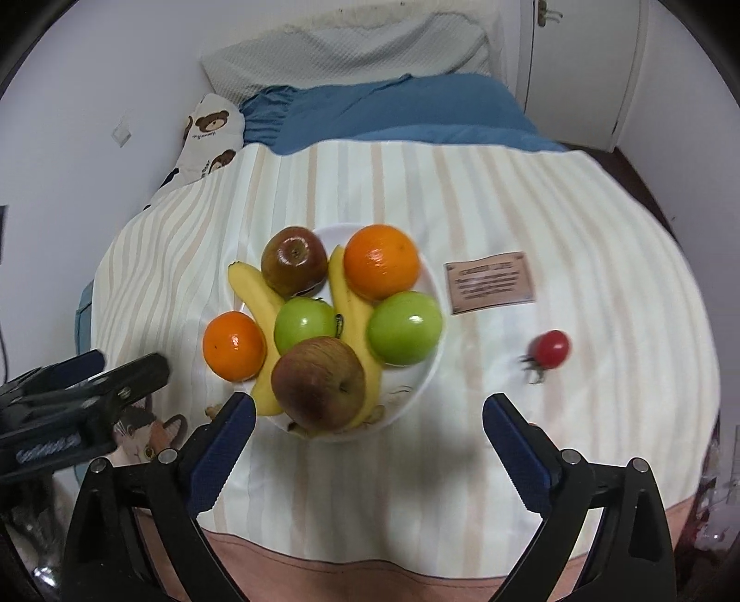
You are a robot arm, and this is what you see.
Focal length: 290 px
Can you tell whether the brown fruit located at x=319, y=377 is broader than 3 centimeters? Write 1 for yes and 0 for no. 1
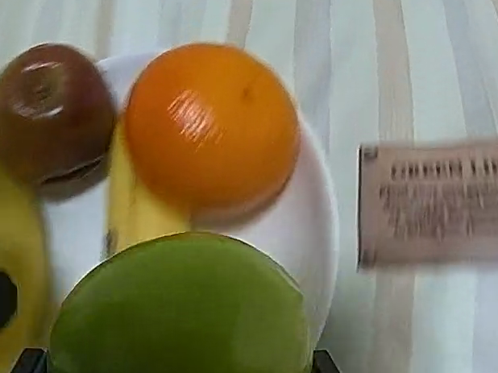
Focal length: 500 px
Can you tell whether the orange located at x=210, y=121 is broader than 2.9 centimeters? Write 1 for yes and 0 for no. 1
